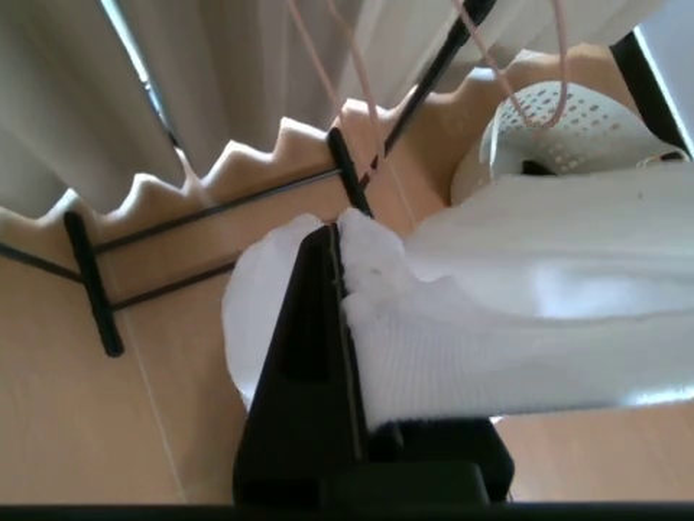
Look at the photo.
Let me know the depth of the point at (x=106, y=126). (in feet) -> approx. 3.2 feet
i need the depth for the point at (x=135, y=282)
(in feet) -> approx. 4.0 feet
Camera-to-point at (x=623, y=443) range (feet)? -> approx. 4.6 feet
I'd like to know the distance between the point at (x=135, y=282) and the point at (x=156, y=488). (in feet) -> approx. 1.8 feet
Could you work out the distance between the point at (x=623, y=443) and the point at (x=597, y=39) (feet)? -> approx. 4.0 feet
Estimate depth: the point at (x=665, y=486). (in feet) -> approx. 4.5 feet
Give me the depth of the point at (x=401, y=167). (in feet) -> approx. 4.6 feet
